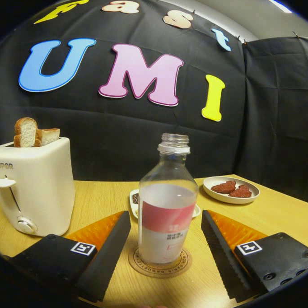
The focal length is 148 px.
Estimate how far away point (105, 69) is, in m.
0.426
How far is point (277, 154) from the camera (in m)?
0.797
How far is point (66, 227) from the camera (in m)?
0.165
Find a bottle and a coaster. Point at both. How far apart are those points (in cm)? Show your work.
Bottle: pixel (168, 201), depth ≈ 12.5 cm
Coaster: pixel (159, 263), depth ≈ 14.3 cm
Gap in the image plane ≈ 12.1 cm
Depth gap = 14.3 - 12.5 = 1.8 cm
Straight-line distance = √(gap in the image plane² + depth gap²) = √(12.1² + 1.8²) = 12.2 cm
